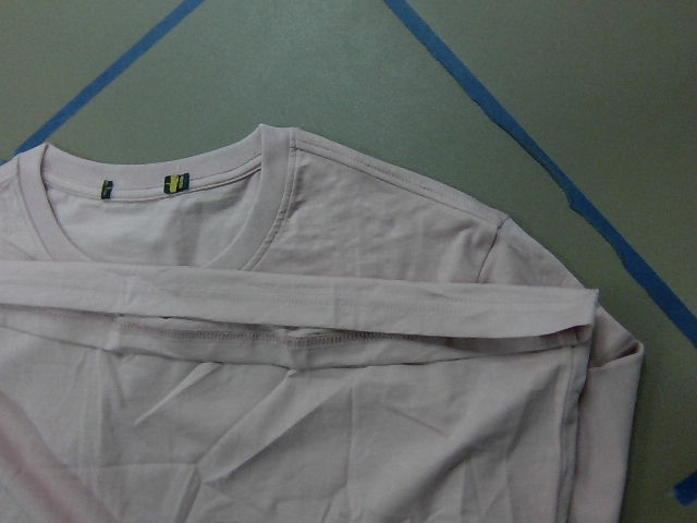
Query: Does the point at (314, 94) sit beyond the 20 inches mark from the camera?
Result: no
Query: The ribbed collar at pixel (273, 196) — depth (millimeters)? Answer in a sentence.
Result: The depth of the ribbed collar at pixel (273, 196) is 305 millimeters.
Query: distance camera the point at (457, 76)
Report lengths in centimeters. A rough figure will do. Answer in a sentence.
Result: The camera is separated from the point at (457, 76) by 29 centimeters.
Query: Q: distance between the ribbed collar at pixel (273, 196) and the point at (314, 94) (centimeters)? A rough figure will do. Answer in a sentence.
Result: In the real scene, the ribbed collar at pixel (273, 196) and the point at (314, 94) are separated by 7 centimeters, point to point.
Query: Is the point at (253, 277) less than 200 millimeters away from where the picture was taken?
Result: no
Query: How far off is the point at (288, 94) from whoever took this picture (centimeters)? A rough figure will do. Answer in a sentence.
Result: From the viewpoint of this photo, the point at (288, 94) is 31 centimeters away.
